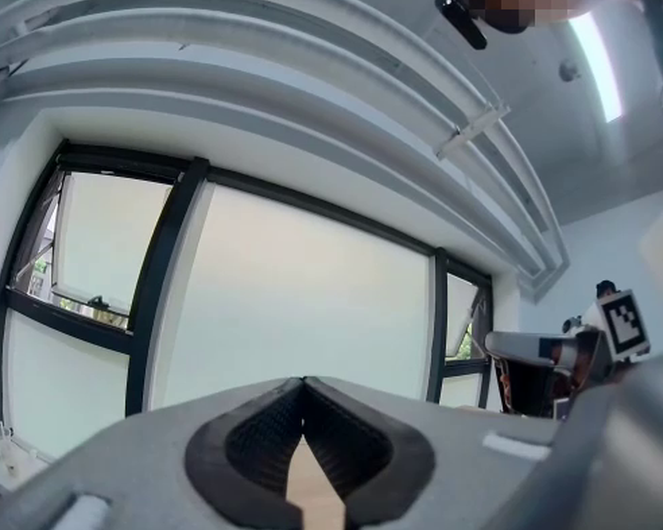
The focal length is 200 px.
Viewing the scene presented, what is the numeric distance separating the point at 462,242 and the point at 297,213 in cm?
112.9

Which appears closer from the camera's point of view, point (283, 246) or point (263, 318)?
point (263, 318)

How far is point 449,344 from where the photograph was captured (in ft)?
5.059

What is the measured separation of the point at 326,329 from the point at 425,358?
0.797 meters

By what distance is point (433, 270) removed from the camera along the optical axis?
1468 millimetres

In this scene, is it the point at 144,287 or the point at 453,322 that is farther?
the point at 453,322

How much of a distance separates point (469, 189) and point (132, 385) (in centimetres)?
198.8

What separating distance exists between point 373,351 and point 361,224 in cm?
74.3

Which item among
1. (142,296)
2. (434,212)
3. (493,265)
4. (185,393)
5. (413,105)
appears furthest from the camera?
(493,265)

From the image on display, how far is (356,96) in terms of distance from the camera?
28.07 inches

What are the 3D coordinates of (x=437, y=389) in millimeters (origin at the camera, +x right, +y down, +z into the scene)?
(731, 810, 1169)

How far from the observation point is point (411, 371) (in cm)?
120.7

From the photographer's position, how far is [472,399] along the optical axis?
149.1 centimetres

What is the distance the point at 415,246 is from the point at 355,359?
0.863m

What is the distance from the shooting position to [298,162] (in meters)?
0.852

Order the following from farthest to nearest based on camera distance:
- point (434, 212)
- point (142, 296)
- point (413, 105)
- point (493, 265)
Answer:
point (493, 265)
point (434, 212)
point (413, 105)
point (142, 296)

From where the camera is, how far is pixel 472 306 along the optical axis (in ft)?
6.087

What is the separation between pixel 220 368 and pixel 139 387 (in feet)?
1.127

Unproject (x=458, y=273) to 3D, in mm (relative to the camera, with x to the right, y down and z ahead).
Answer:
(1078, 54, 1614)

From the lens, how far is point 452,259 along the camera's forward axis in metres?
1.549

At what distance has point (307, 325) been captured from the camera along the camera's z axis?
0.966 m

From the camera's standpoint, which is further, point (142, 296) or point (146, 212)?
point (146, 212)

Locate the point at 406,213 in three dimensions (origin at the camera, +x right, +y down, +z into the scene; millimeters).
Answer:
(425, -292, 1135)
